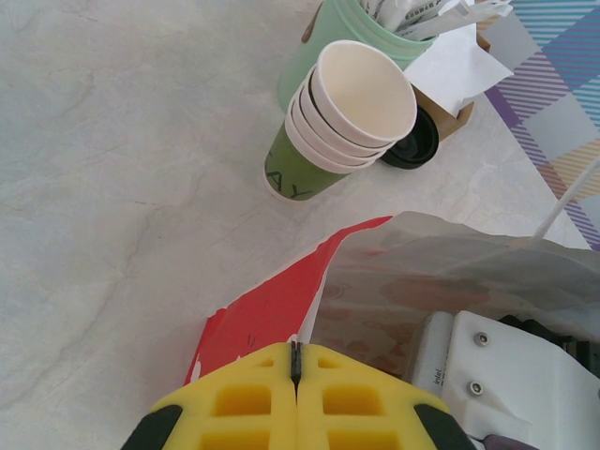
The distance between the lens and pixel 434,431 is 5.7cm.
Pixel 248,230 appears at a camera distance of 36.8cm.
In this image, the depth of pixel 281,89 is roughly 43.0cm.
Along the camera's viewing axis, pixel 595,126 is 60.2cm out.
The camera sees pixel 65,359 at a depth of 27.3cm.
Pixel 543,375 appears at a camera distance of 15.8cm.
